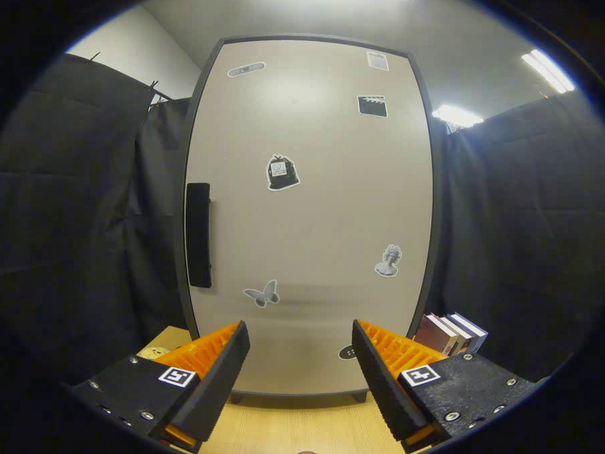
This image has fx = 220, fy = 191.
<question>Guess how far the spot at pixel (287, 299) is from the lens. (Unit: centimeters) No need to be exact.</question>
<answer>29 centimeters</answer>
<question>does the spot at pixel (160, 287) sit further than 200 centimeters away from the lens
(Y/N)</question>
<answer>N</answer>
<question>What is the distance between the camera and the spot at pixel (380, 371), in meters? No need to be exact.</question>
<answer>0.08 meters</answer>
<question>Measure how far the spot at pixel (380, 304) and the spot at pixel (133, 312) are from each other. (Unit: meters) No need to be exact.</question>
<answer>1.14 meters</answer>
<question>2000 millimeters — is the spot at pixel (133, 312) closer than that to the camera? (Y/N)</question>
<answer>Y</answer>
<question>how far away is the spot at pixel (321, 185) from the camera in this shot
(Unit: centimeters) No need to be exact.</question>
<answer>28 centimeters</answer>
